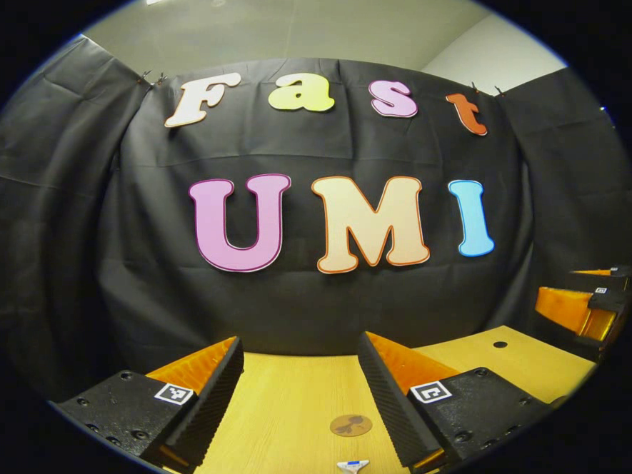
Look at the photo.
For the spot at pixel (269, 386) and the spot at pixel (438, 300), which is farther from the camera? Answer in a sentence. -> Of the spot at pixel (269, 386) and the spot at pixel (438, 300), the one farther from the camera is the spot at pixel (438, 300).
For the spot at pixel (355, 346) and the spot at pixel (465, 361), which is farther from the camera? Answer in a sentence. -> Of the spot at pixel (355, 346) and the spot at pixel (465, 361), the one farther from the camera is the spot at pixel (355, 346).
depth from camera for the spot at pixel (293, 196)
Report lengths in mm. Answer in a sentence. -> The spot at pixel (293, 196) sits 646 millimeters from the camera.
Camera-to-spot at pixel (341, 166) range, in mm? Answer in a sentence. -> Seen from the camera, the spot at pixel (341, 166) lies at a depth of 667 millimeters.
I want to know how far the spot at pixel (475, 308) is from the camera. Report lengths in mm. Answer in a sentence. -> In camera coordinates, the spot at pixel (475, 308) has a depth of 634 millimeters.
